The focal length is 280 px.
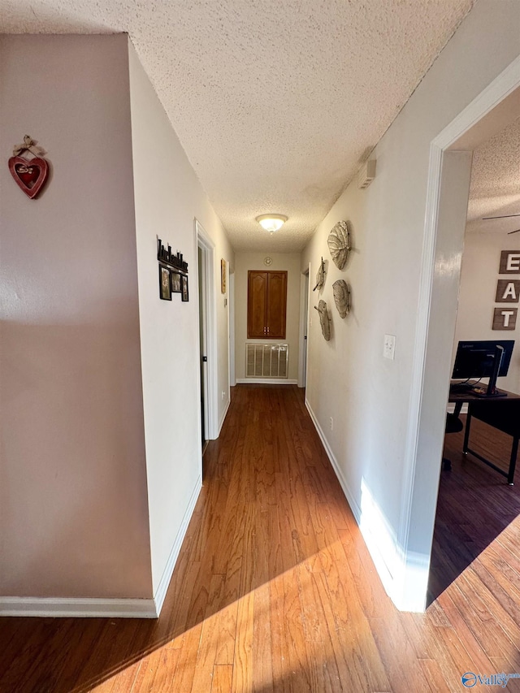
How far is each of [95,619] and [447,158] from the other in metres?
2.44

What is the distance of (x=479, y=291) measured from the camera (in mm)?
3691

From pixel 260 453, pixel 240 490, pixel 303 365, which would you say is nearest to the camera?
pixel 240 490

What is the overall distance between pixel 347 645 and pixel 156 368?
1433mm

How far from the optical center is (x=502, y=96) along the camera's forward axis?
2.62 feet

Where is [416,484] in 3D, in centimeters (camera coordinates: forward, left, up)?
(123, -69, -61)

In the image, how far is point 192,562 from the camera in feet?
5.05

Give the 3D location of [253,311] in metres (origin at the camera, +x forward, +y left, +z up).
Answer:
(5.02, 0.11, 0.63)

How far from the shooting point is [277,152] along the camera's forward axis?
1.74 metres

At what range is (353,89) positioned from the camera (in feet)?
4.06

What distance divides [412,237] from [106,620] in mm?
2204

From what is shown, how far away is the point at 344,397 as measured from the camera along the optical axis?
2250mm

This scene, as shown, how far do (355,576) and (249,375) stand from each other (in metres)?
3.86

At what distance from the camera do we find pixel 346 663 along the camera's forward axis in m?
1.10

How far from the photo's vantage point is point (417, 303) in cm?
120

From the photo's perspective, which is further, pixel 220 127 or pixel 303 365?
pixel 303 365

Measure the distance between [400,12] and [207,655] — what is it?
246cm

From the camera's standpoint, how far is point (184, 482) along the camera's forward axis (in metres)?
1.77

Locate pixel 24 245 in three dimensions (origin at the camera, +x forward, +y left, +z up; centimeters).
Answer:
(108, 91, 39)

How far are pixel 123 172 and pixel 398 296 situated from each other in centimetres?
131

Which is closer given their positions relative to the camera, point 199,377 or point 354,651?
point 354,651

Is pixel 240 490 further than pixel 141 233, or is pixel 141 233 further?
pixel 240 490

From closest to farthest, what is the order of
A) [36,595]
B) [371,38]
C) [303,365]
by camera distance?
[371,38] → [36,595] → [303,365]
